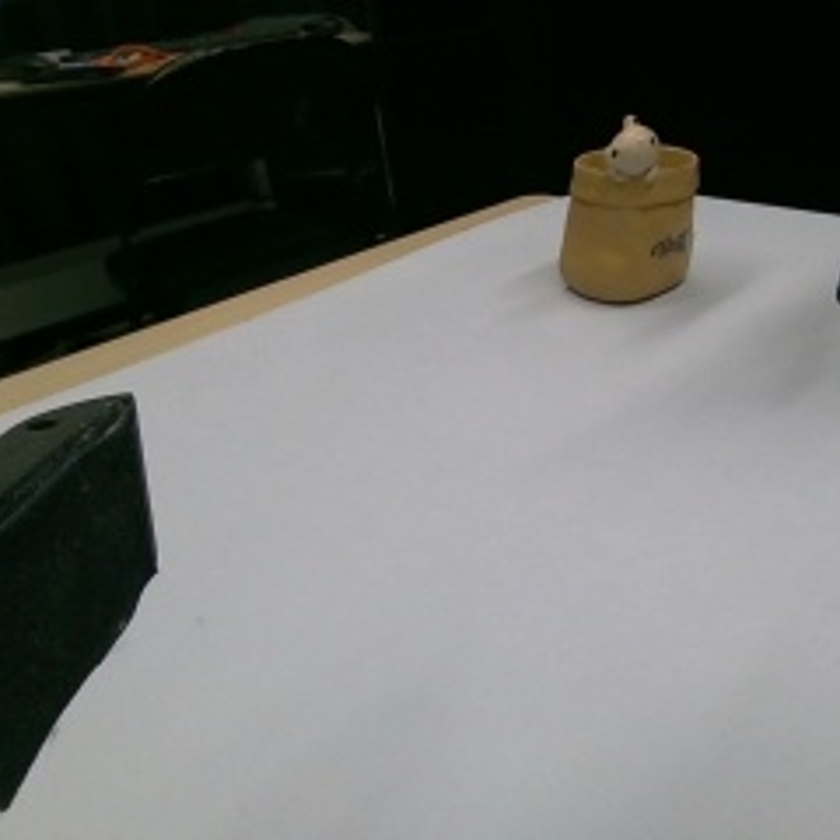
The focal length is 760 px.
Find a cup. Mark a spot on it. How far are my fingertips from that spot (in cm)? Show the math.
Where the fingertips would meet: at (533, 433), depth ~ 11.2 cm
Cup: at (628, 225), depth ~ 44.1 cm
Forward = object depth - fingertip depth = 44.1 - 11.2 = 32.9 cm
Right of the fingertips ~ 8.5 cm
Down from the fingertips ~ -11.5 cm
Straight-line distance = sqrt(forward**2 + right**2 + down**2) = sqrt(32.9**2 + 8.5**2 + (-11.5)**2) = 35.9 cm
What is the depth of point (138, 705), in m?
0.232
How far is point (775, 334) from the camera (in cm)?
41.8
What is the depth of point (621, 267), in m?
0.452
